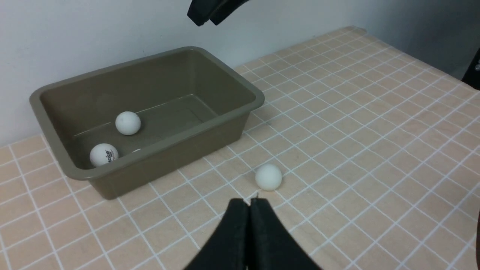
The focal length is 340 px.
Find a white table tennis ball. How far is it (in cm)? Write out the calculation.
Location: (127, 121)
Endpoints: (115, 123), (140, 123)
Apparent size = 140 - 115 = 25 px
True size ≈ 4.1 cm
Depth = focal length × true size / apparent size = 340 × 4.1 / 25 = 55.8 cm
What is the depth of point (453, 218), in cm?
49.7
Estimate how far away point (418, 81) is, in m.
0.81
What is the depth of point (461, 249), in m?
0.46
